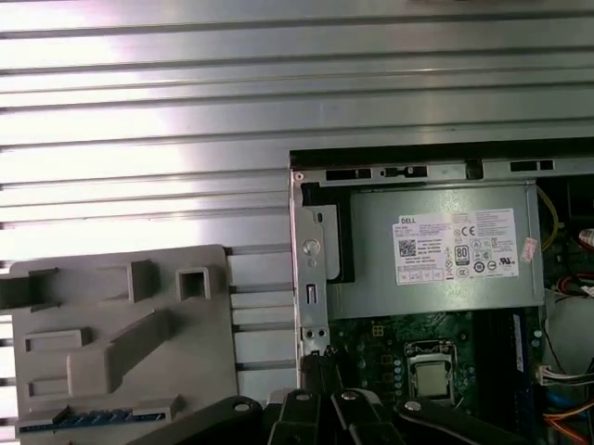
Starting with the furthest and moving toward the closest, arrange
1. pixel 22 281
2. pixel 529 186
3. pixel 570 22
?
1. pixel 570 22
2. pixel 22 281
3. pixel 529 186

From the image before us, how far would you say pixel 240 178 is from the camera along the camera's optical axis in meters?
0.38

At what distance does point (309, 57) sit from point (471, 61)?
6.79 inches

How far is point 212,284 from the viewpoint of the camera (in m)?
0.34

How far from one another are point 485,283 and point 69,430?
15.93 inches

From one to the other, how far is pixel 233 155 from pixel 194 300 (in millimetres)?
153

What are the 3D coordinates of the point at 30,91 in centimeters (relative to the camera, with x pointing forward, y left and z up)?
(37.9, 27.7, 14.2)

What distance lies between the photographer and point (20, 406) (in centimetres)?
36.2

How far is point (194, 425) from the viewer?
0.10 metres

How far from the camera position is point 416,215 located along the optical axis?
22.7cm

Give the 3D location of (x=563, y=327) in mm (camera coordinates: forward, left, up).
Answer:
(385, -284, -106)

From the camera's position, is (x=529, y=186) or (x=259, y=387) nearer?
(x=529, y=186)

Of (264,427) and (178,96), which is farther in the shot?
(178,96)

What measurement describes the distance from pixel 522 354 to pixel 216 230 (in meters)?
0.32

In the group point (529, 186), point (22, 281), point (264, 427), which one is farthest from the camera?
point (22, 281)

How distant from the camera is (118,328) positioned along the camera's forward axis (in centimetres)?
36.5

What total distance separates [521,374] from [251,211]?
1.004 feet

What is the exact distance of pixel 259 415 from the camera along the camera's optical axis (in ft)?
0.36

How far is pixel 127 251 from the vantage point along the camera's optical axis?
37.4cm

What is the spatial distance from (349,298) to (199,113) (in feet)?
0.86

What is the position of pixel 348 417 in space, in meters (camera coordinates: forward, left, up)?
(0.107, -0.015, -0.056)

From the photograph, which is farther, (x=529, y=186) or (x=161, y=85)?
(x=161, y=85)

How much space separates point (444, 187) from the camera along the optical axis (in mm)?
227
